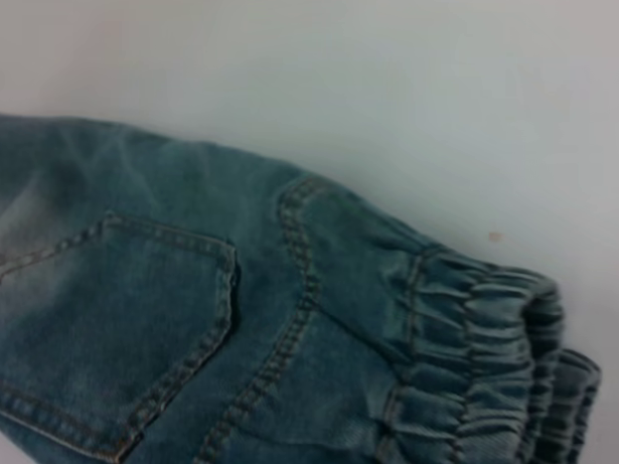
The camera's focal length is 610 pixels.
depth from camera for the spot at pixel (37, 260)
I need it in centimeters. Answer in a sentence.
The spot at pixel (37, 260) has a depth from the camera of 31.9 cm.
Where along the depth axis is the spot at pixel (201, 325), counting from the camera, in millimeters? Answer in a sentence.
In camera coordinates, the spot at pixel (201, 325) has a depth of 277 mm.
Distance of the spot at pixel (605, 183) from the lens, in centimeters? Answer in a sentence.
From the viewpoint of this photo, the spot at pixel (605, 183) is 26.2 cm away.
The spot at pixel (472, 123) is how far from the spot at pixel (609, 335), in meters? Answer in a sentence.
Between the spot at pixel (609, 335) and the spot at pixel (472, 123), the distance is 0.116 m.
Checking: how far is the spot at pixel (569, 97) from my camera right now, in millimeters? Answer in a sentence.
The spot at pixel (569, 97) sits 283 mm from the camera.
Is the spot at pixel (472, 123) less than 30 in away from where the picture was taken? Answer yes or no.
yes
